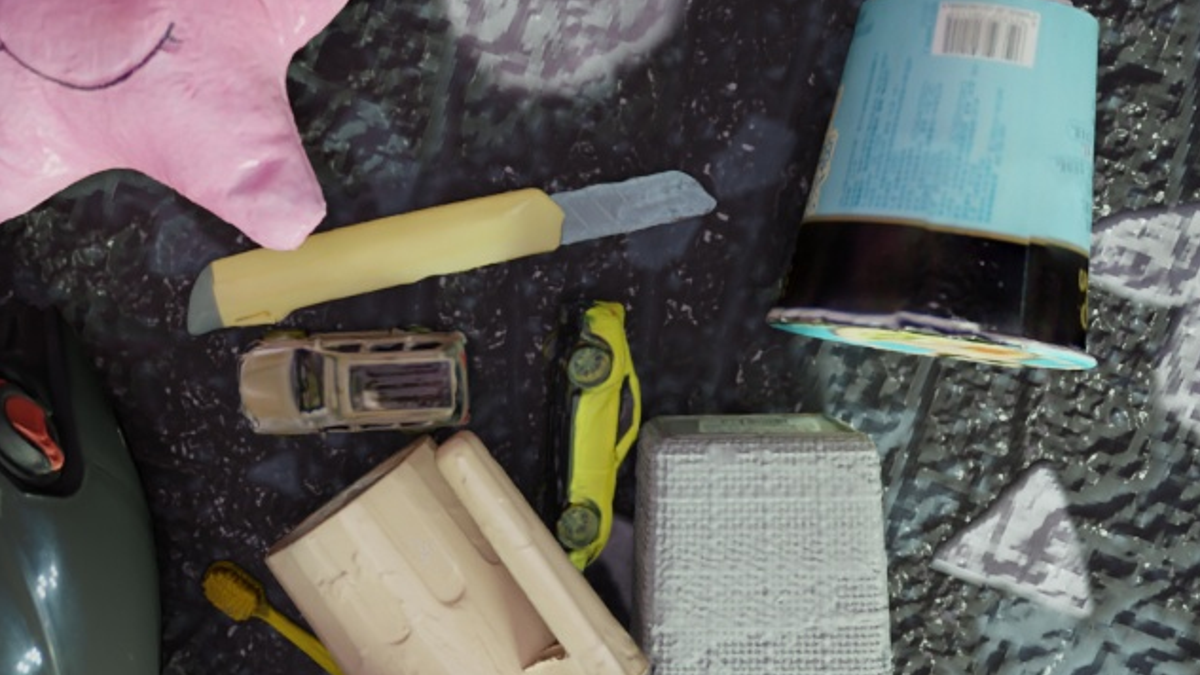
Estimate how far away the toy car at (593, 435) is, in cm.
65.2
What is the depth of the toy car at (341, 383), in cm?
66.5
